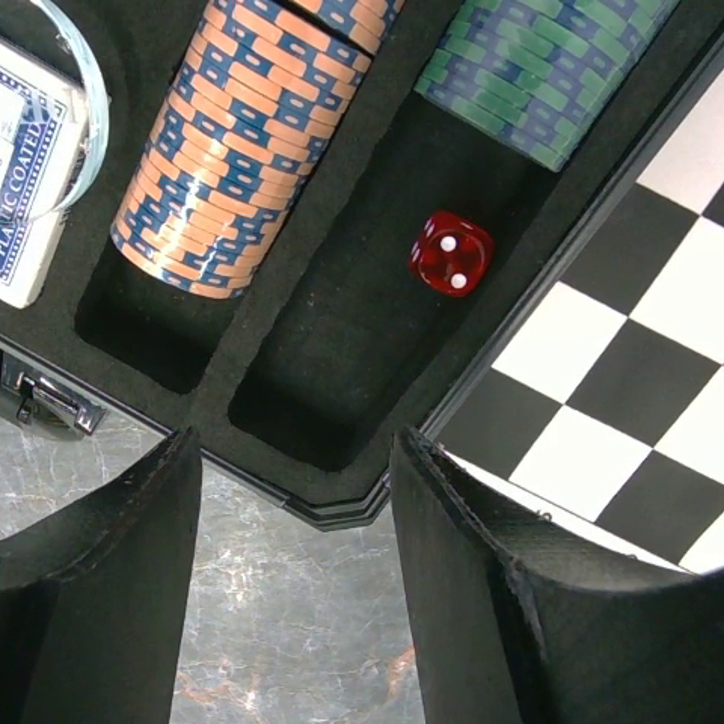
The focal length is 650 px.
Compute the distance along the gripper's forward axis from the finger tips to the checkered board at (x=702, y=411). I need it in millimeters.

48 mm in the pointing direction.

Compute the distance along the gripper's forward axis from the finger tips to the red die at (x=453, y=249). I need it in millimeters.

53 mm in the pointing direction.

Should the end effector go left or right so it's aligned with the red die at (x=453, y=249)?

My answer: right.

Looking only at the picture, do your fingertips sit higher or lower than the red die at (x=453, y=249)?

In the picture, the fingertips appear lower than the red die at (x=453, y=249).

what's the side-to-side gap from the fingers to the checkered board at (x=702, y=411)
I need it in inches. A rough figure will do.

6 in right, more or less.

